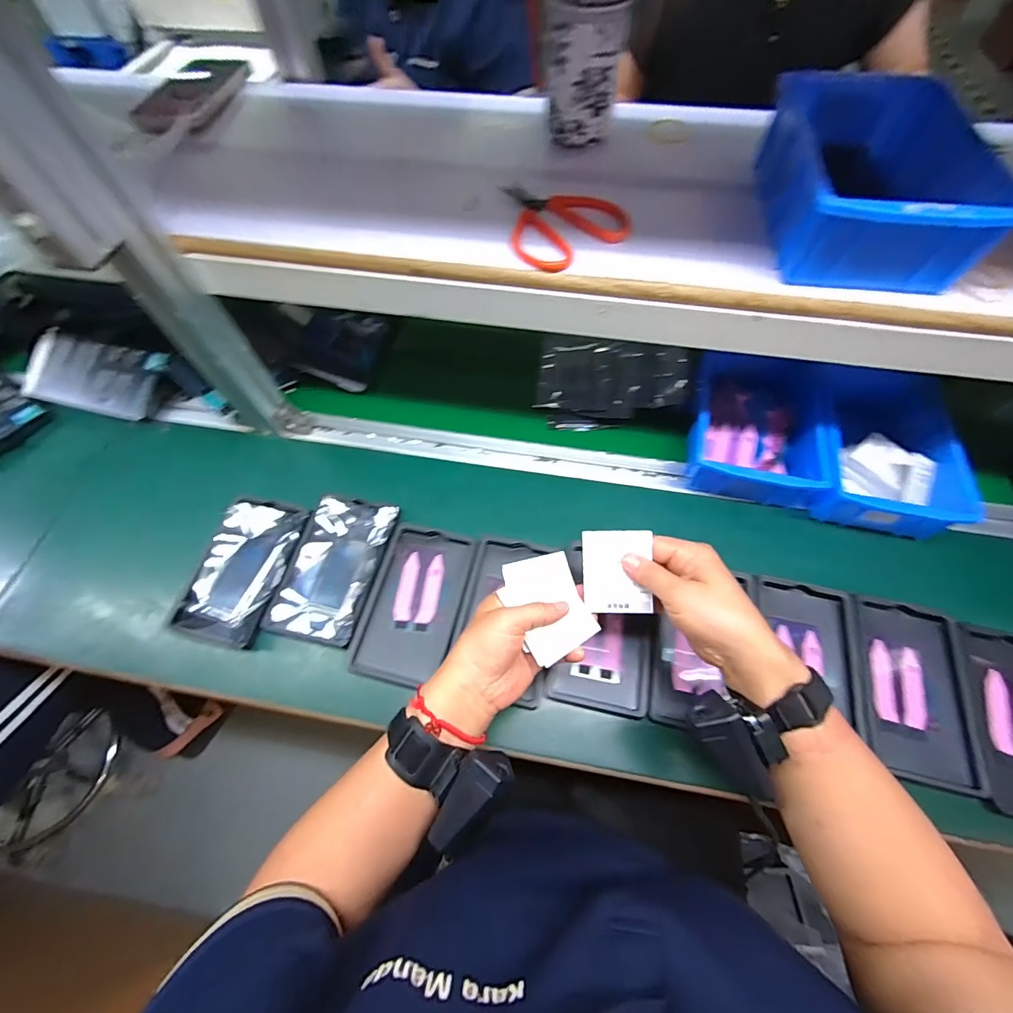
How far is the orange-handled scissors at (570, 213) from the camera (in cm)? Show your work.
Edge pixels: (501, 188), (631, 232)
True span across the view ≈ 11.7 cm
Span in pixels = sqrt((631 - 501)^2 + (232 - 188)^2) = 137 px
Focal length ≈ 440 px
Depth = focal length * true span / span in pixels = 440 * 11.7 / 137 = 37.6 cm
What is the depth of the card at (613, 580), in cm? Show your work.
Edge pixels: (617, 530), (617, 614)
True span across the view ≈ 7.0 cm
Span in pixels = 614 - 530 = 84 px
Depth = focal length * true span / span in pixels = 440 * 7.0 / 84 = 36.7 cm
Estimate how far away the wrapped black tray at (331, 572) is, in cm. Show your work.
Edge pixels: (358, 500), (302, 639)
True span across the view ≈ 16.1 cm
Span in pixels = sqrt((358 - 302)^2 + (639 - 500)^2) = 150 px
Depth = focal length * true span / span in pixels = 440 * 16.1 / 150 = 47.2 cm
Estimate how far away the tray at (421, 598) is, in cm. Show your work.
Edge pixels: (434, 531), (391, 682)
True span across the view ≈ 16.4 cm
Span in pixels = sqrt((434 - 391)^2 + (682 - 531)^2) = 157 px
Depth = focal length * true span / span in pixels = 440 * 16.4 / 157 = 46.0 cm
